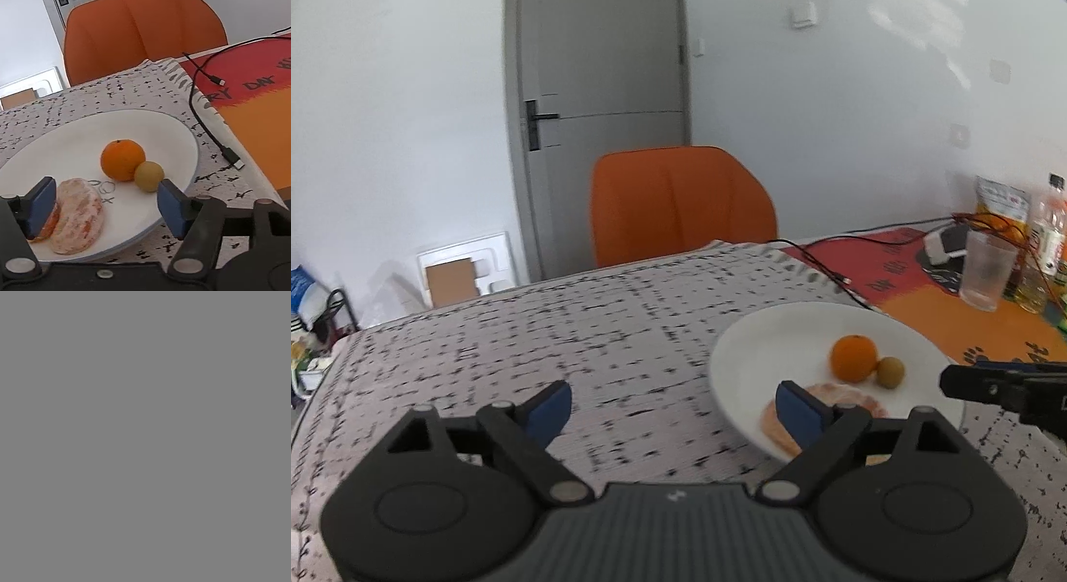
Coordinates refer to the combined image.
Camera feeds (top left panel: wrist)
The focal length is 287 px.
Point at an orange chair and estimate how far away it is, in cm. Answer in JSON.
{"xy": [143, 32], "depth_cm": 82.8}
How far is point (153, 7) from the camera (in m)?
0.814
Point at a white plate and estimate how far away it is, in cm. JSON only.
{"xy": [177, 131], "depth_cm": 26.0}
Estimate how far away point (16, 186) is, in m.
0.284
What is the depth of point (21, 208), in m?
0.097
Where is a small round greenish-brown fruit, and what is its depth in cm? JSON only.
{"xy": [149, 175], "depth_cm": 23.5}
